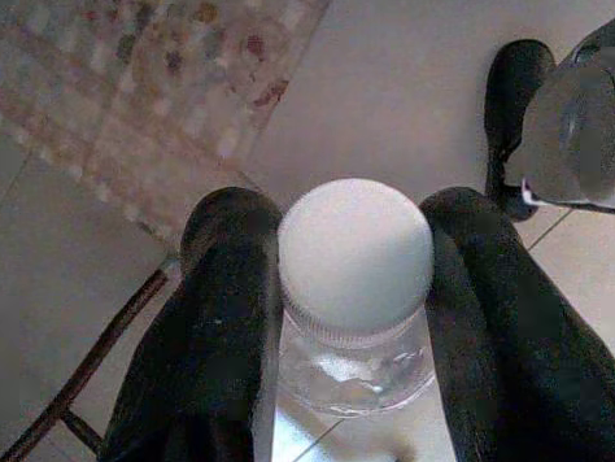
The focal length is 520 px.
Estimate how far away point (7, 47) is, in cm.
74.4
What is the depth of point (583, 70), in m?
0.26
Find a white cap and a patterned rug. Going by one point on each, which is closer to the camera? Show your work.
White cap: at (354, 238), depth: about 8.4 cm
Patterned rug: at (170, 7), depth: about 66.7 cm
Depths: 8.4 < 66.7
Closer: white cap
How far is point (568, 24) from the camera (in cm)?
54.6
